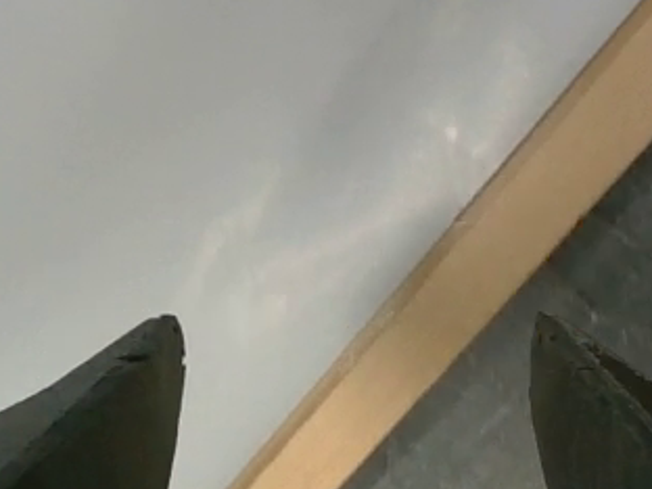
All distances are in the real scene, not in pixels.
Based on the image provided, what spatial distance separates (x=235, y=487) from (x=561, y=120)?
11.7cm

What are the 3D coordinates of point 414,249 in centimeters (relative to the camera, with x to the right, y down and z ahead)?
(2.0, 0.1, 19.8)

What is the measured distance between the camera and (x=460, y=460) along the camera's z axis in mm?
202

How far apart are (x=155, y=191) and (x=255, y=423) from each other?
6.1 cm

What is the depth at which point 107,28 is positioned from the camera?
0.216 m

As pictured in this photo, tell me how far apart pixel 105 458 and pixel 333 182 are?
0.106 m

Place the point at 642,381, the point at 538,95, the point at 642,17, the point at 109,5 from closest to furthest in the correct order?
the point at 642,381
the point at 642,17
the point at 538,95
the point at 109,5

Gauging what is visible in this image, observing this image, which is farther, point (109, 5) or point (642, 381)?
point (109, 5)

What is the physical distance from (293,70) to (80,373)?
4.06 inches

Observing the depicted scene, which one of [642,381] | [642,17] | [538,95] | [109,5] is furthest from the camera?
[109,5]

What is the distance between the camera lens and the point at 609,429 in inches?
3.99

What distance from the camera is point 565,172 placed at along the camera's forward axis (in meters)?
0.165

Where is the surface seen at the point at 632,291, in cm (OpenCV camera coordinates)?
(6.3, 1.0, 18.2)

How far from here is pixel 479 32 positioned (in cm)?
18.4

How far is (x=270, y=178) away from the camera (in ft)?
0.680

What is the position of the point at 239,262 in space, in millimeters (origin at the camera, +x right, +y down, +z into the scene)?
(-20, 4, 214)

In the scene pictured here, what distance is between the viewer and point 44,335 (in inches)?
9.37

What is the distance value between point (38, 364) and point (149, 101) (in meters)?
0.077

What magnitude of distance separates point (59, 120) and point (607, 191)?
13.2 centimetres

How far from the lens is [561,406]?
0.414ft

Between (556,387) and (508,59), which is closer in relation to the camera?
(556,387)

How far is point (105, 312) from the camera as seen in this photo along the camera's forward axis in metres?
0.230
